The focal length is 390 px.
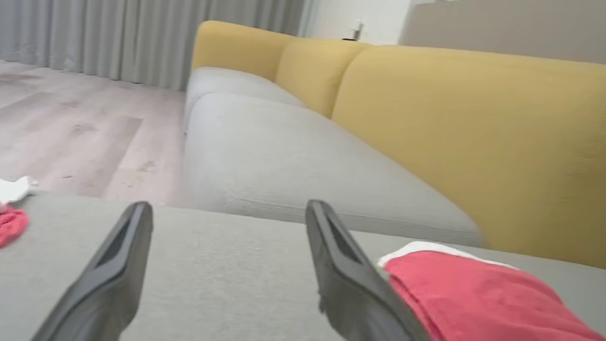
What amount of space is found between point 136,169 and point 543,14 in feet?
4.811

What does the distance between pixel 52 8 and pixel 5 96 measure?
1540 millimetres

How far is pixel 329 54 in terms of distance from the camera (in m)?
1.939

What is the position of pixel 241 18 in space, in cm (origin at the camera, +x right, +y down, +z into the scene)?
(-57.6, -142.2, 361.6)

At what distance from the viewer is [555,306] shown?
1.176 feet

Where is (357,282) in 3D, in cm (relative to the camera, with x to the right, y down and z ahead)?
(1.1, 2.2, 7.9)

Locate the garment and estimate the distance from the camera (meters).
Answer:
[504, 327], 0.304 meters

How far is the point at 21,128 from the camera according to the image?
5.309 feet

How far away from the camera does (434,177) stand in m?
1.056

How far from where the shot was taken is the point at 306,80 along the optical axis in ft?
7.073

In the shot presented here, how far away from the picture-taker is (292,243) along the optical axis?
0.431 meters

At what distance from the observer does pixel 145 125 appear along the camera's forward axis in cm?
216.3

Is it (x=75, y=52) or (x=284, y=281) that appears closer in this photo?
(x=284, y=281)

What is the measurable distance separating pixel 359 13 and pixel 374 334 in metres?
2.622

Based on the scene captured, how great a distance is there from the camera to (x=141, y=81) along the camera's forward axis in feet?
11.513

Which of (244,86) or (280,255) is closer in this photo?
(280,255)

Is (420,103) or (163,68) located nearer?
(420,103)

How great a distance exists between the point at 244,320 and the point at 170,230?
0.497ft
